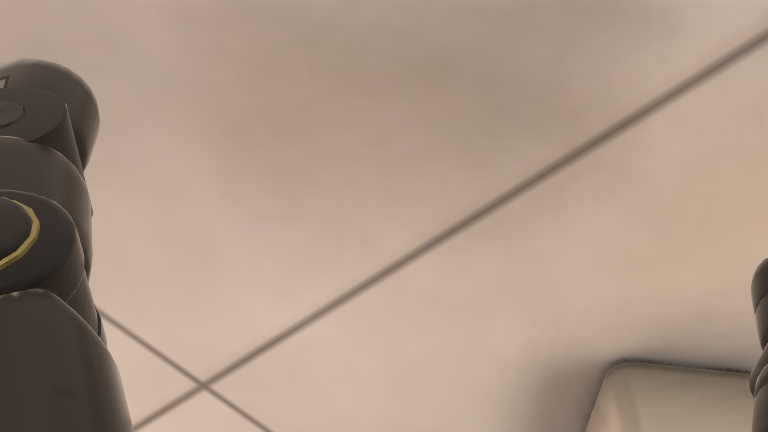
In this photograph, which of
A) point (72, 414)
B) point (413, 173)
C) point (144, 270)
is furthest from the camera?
point (144, 270)

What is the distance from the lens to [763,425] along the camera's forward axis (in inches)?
5.21

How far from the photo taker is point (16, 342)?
8.5cm

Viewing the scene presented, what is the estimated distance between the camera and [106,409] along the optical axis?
0.09m

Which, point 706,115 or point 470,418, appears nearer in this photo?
point 706,115

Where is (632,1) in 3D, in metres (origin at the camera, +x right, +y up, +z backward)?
(0.072, 0.062, -0.200)

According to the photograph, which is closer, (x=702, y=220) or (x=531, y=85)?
(x=531, y=85)

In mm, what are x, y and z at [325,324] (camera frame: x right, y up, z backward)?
(-25, -45, -290)

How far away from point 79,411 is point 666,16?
18.7cm

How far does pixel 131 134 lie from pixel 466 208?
0.12 metres

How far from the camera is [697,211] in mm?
240

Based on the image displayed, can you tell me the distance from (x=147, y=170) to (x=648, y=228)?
181 millimetres

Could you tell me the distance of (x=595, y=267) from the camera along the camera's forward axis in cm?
25.8

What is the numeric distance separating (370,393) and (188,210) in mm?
119

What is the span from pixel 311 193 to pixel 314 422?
0.436 feet

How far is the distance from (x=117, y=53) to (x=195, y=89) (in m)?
0.03

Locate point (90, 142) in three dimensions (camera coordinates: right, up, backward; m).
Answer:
(-0.065, 0.016, -0.152)

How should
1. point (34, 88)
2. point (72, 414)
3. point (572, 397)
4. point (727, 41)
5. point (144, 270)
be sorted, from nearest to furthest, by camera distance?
point (72, 414)
point (34, 88)
point (727, 41)
point (144, 270)
point (572, 397)

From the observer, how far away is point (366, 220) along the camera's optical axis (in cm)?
25.5

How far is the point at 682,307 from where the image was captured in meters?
0.27

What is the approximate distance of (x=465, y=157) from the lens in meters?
0.23

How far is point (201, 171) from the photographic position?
24.9 centimetres
